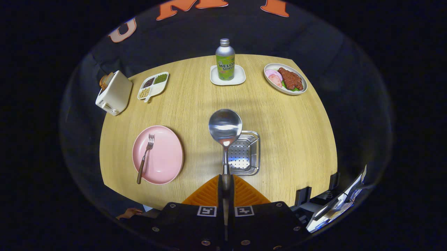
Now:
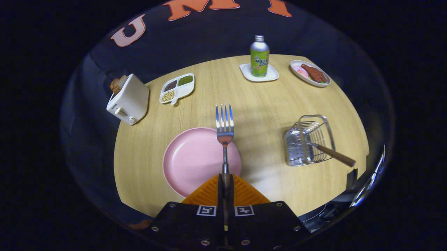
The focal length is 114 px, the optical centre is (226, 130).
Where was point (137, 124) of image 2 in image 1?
[119, 115]
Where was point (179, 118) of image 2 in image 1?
[149, 115]
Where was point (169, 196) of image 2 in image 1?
[137, 178]
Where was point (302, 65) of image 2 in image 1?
[279, 69]
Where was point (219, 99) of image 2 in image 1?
[182, 100]
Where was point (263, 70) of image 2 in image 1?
[228, 74]
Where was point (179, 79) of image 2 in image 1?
[156, 77]
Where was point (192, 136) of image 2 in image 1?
[155, 131]
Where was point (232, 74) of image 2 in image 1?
[201, 76]
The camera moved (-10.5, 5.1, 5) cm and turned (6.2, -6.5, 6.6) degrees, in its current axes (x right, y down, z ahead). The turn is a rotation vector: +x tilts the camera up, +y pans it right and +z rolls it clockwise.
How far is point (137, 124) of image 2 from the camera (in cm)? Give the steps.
Same point in image 1: (119, 115)
Lens distortion: too large to triangulate
Depth by eye: about 39.4 cm
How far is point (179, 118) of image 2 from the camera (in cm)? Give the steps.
Same point in image 1: (149, 115)
Lens distortion: too large to triangulate
Depth by eye: about 35.5 cm
